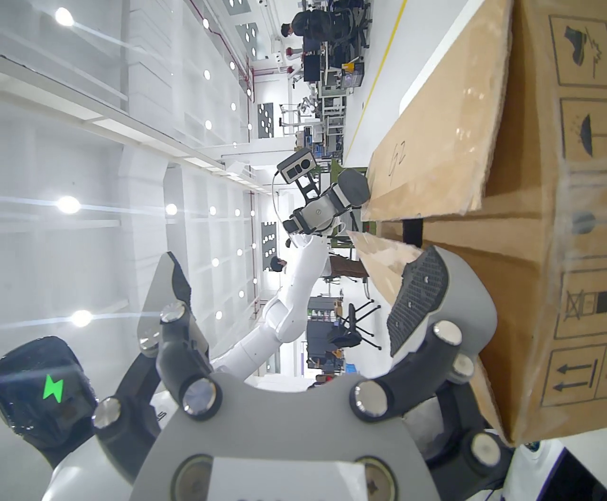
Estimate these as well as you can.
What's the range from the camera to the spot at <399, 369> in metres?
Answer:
0.06
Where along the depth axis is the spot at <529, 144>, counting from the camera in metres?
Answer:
0.09
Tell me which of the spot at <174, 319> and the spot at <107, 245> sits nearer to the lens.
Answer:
spot at <174, 319>
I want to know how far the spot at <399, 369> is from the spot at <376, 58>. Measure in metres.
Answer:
4.06
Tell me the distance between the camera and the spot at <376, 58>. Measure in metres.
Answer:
2.98
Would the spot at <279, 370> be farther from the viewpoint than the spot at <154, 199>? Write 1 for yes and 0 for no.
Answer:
1
